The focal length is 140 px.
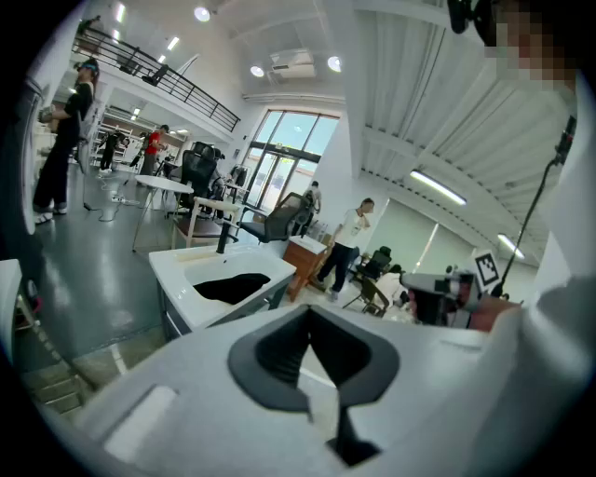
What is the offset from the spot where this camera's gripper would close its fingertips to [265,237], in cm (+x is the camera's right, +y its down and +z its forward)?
(-42.2, -4.6, 133.0)

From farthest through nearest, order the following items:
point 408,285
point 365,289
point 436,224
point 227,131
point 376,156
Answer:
point 227,131 → point 436,224 → point 376,156 → point 365,289 → point 408,285

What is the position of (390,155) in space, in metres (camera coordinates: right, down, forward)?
(1.765, -1.687, 2.411)

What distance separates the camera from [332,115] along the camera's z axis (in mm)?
4160

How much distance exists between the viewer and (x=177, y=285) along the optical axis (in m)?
0.386

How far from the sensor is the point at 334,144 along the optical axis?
4.052 meters

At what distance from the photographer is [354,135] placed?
6.974 feet

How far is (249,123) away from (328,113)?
3.565 m

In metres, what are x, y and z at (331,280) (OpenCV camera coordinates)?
(0.582, 0.976, 2.964)

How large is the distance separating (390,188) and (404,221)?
1.059 m

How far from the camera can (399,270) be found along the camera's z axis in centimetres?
377.5

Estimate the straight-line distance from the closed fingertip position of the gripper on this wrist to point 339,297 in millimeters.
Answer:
2711

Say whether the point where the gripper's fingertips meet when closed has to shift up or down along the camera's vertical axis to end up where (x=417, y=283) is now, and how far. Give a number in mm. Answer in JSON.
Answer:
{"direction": "down", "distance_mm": 27}

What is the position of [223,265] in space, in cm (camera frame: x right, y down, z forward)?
(-45.9, 16.7, 71.8)

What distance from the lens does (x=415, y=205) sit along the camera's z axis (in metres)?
3.479

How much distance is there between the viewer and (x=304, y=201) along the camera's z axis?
1653 mm

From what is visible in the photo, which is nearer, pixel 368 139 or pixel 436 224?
pixel 368 139

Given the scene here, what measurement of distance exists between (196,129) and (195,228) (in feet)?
19.687

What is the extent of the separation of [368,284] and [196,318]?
2.058m

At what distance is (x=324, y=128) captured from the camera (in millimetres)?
4391

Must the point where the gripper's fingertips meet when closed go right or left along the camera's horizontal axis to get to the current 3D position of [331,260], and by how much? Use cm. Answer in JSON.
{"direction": "right", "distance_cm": 45.2}

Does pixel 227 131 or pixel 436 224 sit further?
pixel 227 131

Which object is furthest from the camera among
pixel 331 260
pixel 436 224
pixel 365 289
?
pixel 436 224

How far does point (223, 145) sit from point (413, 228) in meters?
8.220

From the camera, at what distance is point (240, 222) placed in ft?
5.111

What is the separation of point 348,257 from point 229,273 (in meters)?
1.978
